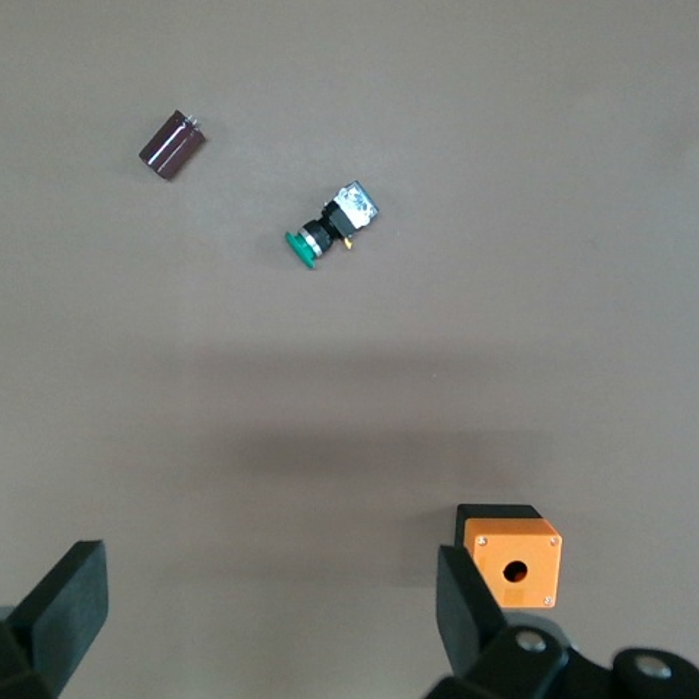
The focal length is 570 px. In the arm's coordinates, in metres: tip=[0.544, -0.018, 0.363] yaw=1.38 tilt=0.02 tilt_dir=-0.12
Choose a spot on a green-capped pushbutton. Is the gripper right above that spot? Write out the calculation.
Green-capped pushbutton: pixel (350, 211)
Where the gripper would land: (297, 361)
Error right in the picture ≈ 0.047 m
Error up in the picture ≈ 0.133 m
Picture right, in the arm's axes = (cos(yaw), sin(yaw)) = (cos(1.38), sin(1.38)) = (0.190, 0.982)
Picture up, in the arm's axes = (-sin(yaw), cos(yaw)) = (-0.982, 0.190)
Move = error right × picture right + error up × picture up = 0.047 × (0.190, 0.982) + 0.133 × (-0.982, 0.190) = (-0.122, 0.071) m
New position = tip + move = (0.544, -0.018) + (-0.122, 0.071) = (0.422, 0.053) m
Distance to move = √((-0.122)² + 0.071²) = 0.141 m
Lined up (within 0.02 m)? 0.141 ≥ 0.02, so no
